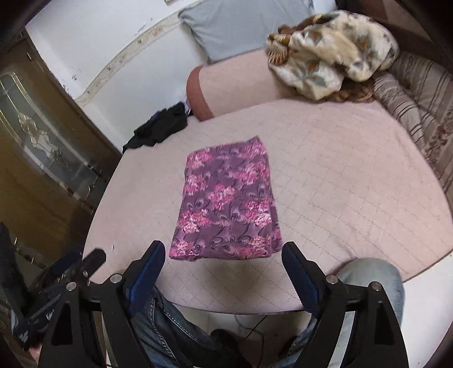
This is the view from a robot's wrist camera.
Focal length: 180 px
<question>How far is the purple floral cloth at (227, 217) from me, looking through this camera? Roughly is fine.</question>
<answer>About 352 mm from the camera.</answer>
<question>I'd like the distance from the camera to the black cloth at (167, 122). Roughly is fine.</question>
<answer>I'd estimate 732 mm.</answer>
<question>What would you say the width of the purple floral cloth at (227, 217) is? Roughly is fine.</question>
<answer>Around 214 mm across.</answer>
